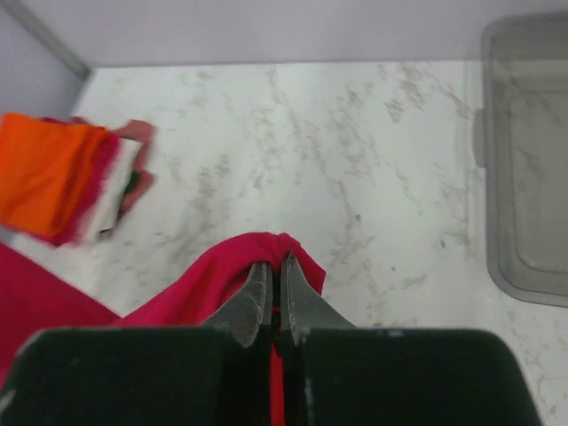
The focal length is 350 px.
How far does the camera sit from the orange shirt near <45, 178>? (Unit: centimeters)

59.9 centimetres

camera to the spot at <366, 148> distance pls
(Unit: centimeters)

58.8 centimetres

What's the camera's distance to the spot at <537, 251>? (Unit: centimeters)

46.6 centimetres

Distance from the orange shirt near <45, 178> to the spot at <537, 251>? (Unit: centimeters)

77.9 centimetres

What's the depth of the spot at <120, 149> in this frame? (Unit: centimeters)

65.7 centimetres

